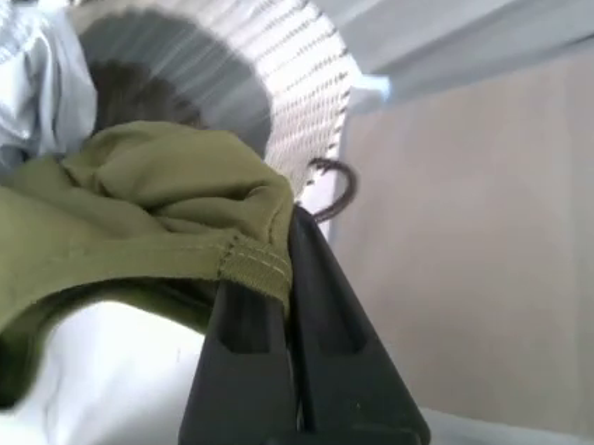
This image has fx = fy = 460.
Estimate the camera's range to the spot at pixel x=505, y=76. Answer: About 1.107 m.
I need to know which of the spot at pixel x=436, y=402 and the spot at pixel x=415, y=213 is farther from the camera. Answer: The spot at pixel x=415, y=213 lies farther out.
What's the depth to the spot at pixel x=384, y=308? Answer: Around 1.090 m.
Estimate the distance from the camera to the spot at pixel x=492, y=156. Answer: About 1.052 m from the camera.
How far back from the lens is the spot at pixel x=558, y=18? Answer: Its depth is about 1.141 m.
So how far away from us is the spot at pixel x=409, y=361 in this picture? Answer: I'd say 1.012 m.
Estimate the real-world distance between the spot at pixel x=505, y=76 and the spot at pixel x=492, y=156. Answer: Somewhere around 0.204 m.
